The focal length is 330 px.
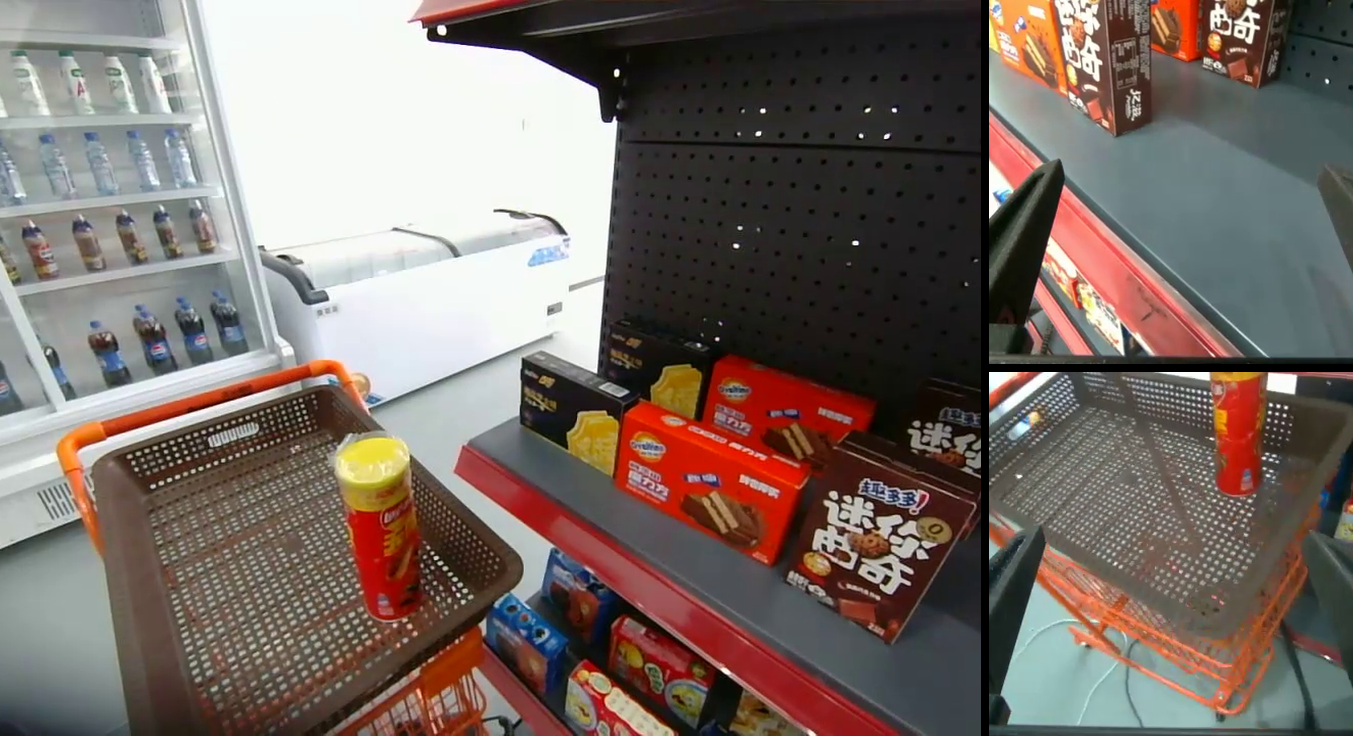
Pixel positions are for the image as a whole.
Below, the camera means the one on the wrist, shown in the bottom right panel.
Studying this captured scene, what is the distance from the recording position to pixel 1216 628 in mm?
303

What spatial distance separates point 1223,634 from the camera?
300 mm

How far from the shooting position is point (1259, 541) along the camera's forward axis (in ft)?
1.417

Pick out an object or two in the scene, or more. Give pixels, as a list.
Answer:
- can (1238,433)

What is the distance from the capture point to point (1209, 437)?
551mm

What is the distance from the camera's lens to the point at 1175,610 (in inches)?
13.02

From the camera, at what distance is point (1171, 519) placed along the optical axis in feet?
1.509

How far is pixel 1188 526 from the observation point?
1.488 ft
